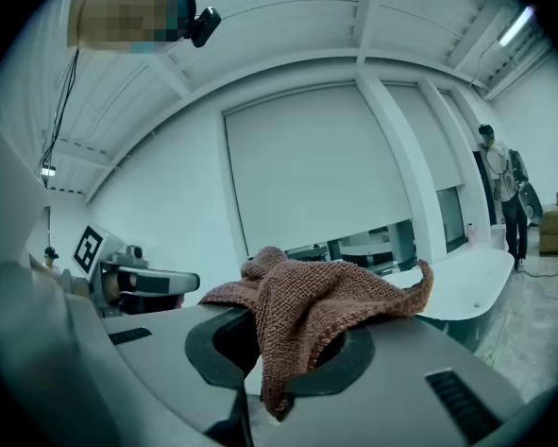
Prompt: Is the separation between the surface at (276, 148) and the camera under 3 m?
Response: yes

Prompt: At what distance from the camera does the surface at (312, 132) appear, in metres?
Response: 1.170 m from the camera.

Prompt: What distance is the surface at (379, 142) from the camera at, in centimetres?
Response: I'd estimate 105.1 cm.

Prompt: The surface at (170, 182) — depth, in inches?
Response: Roughly 49.4 in from the viewpoint.

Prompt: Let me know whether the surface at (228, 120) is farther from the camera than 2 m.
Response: no

